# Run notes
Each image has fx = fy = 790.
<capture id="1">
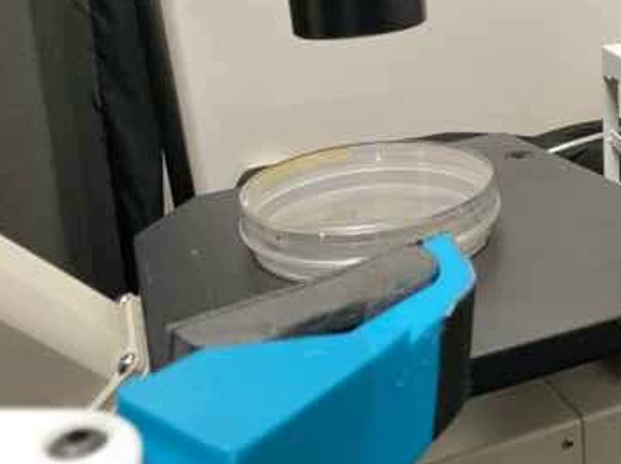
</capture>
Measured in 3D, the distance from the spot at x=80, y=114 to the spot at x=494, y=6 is fifty centimetres.
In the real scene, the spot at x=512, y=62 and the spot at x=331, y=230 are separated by seventy-seven centimetres, point to point.
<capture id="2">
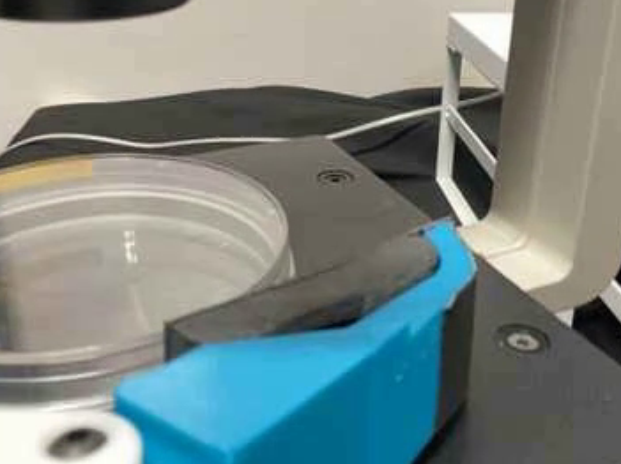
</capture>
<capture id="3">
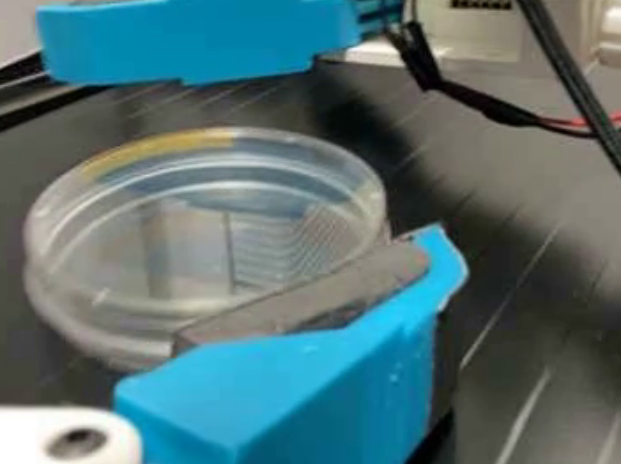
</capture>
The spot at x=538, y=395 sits nineteen centimetres from the camera.
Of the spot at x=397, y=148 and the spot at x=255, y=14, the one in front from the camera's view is the spot at x=255, y=14.
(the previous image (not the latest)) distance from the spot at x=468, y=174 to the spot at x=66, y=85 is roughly forty-seven centimetres
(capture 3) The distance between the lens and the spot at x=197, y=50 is twenty-seven centimetres.
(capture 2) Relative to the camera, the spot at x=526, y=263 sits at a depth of twenty-six centimetres.
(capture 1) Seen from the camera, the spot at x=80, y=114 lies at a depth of ninety centimetres.
